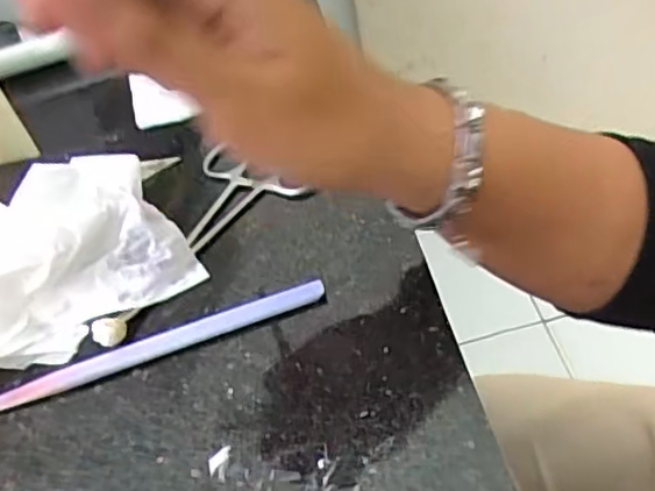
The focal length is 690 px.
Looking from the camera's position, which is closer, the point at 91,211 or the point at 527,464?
the point at 91,211

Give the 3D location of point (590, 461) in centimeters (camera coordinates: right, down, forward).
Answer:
(18.8, 15.5, 46.6)

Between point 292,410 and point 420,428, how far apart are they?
4.8 centimetres

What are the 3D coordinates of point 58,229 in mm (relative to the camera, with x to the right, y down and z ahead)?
(-102, -6, 290)

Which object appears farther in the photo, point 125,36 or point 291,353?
point 291,353

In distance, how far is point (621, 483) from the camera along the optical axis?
1.494ft

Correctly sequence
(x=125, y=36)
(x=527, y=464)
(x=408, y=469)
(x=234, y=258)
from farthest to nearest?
(x=527, y=464), (x=234, y=258), (x=408, y=469), (x=125, y=36)

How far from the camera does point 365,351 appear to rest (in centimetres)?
26.9

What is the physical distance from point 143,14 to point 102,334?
0.138m

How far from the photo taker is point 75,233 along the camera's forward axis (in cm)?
29.4

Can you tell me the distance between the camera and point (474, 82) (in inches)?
51.95

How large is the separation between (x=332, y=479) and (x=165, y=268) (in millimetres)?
122

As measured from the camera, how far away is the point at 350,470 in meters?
0.234

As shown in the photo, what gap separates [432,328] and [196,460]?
3.87 inches

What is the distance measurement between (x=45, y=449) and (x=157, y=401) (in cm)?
3.9

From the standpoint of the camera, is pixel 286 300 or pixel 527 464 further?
pixel 527 464

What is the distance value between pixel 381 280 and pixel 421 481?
9.1 centimetres

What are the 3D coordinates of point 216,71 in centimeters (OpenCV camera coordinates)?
(-2.9, -4.7, 19.7)

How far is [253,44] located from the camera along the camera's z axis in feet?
0.652

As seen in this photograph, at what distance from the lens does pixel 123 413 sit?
26.9cm

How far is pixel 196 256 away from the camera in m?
0.318

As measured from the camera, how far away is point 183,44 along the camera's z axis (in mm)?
195

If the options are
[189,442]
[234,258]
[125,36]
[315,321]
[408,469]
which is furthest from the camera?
[234,258]
